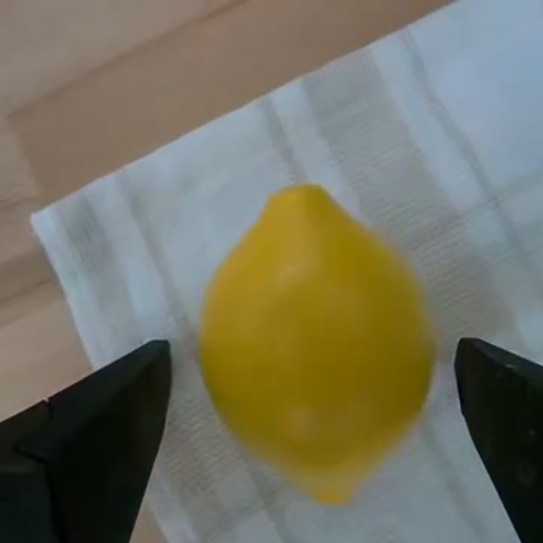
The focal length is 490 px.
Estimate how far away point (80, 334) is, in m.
0.11
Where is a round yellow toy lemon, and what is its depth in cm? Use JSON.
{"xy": [317, 346], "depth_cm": 7.6}
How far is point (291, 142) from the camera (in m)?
0.12
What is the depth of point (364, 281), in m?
0.08
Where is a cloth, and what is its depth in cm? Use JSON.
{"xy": [468, 130], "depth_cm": 11.9}
